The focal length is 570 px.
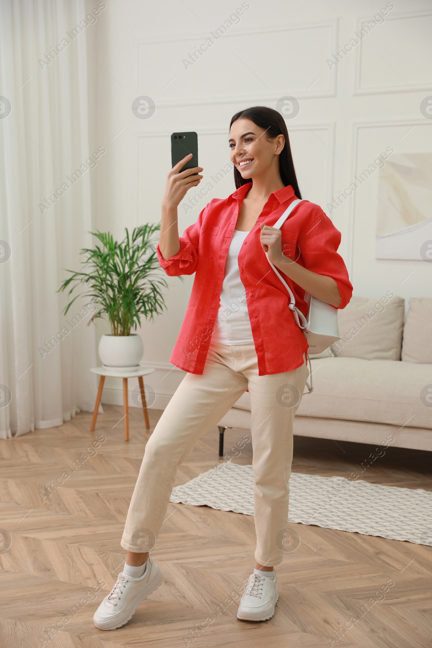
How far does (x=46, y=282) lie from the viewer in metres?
3.86

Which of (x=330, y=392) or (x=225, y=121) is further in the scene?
(x=225, y=121)

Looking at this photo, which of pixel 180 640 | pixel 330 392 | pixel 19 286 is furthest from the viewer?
pixel 19 286

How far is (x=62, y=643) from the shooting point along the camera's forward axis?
1547 millimetres

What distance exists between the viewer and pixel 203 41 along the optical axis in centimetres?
410

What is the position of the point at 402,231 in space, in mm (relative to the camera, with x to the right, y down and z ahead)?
(1246, -616, 3773)

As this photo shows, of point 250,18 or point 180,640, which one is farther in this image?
point 250,18

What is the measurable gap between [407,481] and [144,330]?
7.57 feet

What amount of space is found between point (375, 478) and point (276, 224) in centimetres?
192

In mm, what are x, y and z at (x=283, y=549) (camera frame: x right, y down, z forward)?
(244, 810, 2035)

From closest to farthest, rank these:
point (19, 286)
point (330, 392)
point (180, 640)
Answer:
point (180, 640) < point (330, 392) < point (19, 286)

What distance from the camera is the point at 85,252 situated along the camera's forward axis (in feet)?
13.9

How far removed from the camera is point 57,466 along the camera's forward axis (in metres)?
3.07

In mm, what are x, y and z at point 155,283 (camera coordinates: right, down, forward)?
(-463, -314, 4344)

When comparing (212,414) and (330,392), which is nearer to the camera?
(212,414)

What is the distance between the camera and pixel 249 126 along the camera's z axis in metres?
1.56

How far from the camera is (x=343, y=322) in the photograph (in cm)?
359

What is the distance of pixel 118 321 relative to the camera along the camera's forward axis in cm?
374

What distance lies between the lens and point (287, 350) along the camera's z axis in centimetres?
155

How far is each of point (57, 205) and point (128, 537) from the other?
294 cm

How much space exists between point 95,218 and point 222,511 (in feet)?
9.23

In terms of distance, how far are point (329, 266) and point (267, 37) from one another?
118 inches

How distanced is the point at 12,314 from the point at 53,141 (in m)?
1.25
